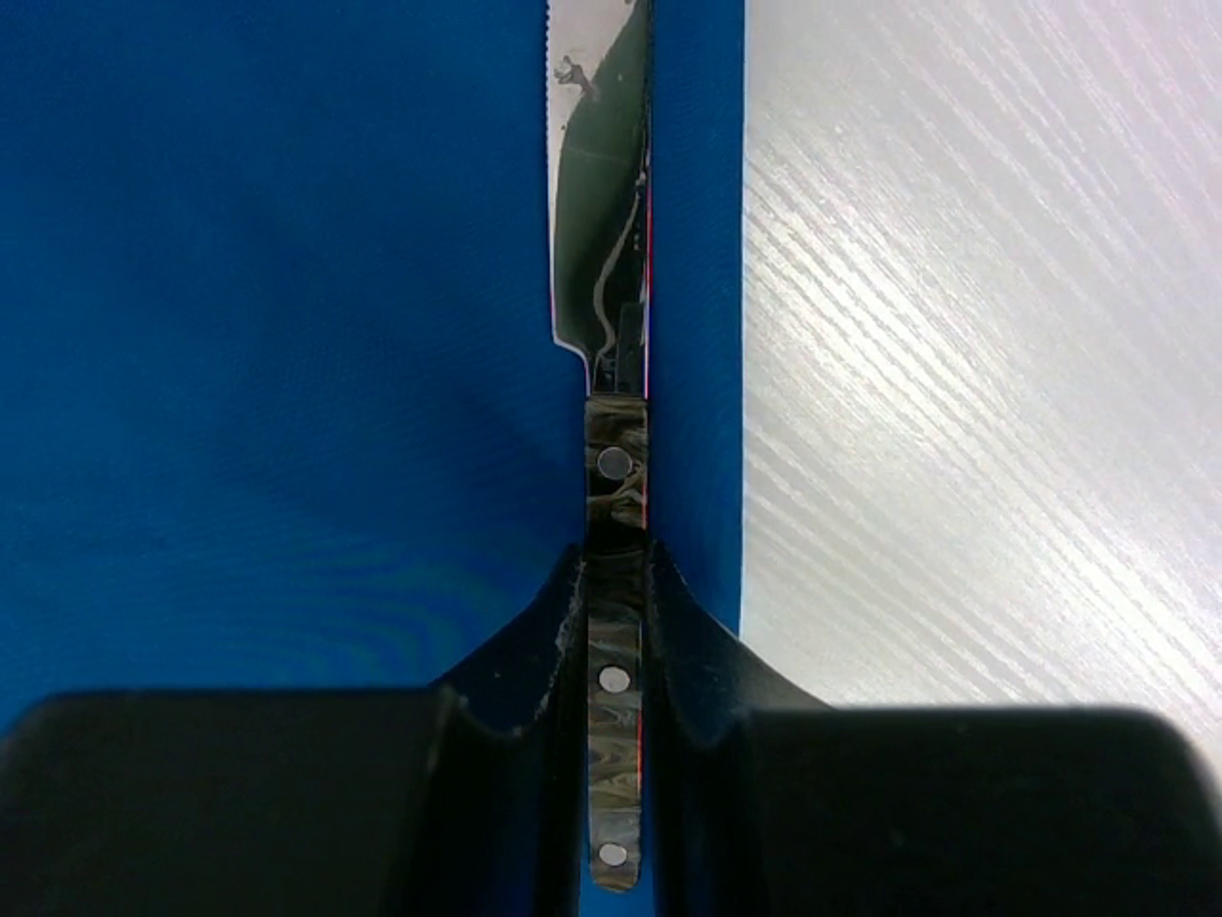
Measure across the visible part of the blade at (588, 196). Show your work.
Actual span ≈ 1.7 cm
Opposite edges: (550, 196), (648, 196)
Apparent span = 648 - 550 = 98 px
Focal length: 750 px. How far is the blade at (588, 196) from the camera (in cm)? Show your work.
Depth = focal length · actual span / apparent span = 750 · 1.7 / 98 = 13.0 cm
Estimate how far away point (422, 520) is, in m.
0.145
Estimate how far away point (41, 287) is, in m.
0.127
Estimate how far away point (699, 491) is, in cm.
14.8
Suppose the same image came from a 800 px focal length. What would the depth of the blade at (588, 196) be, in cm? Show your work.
Depth = focal length · actual span / apparent span = 800 · 1.7 / 98 = 13.9 cm
